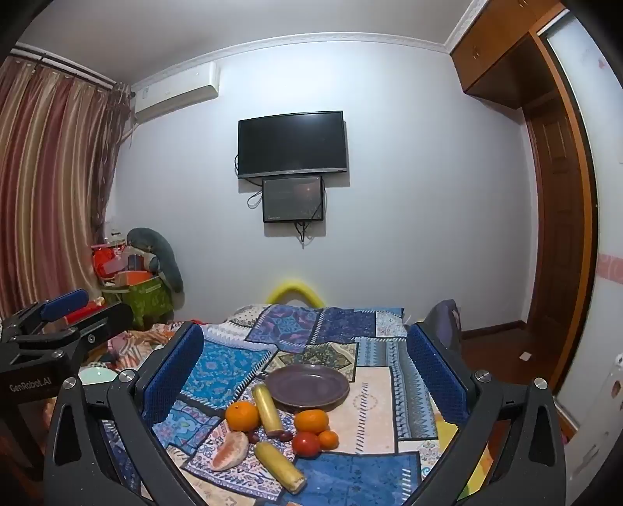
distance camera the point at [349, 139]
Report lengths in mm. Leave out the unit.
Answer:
1461
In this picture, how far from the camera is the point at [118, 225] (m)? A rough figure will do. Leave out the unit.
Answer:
1.68
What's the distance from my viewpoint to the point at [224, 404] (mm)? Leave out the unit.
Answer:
432
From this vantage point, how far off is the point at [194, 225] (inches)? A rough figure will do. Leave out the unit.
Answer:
65
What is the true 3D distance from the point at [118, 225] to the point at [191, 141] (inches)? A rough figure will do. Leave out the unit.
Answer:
40
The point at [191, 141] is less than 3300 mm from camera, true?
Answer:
yes
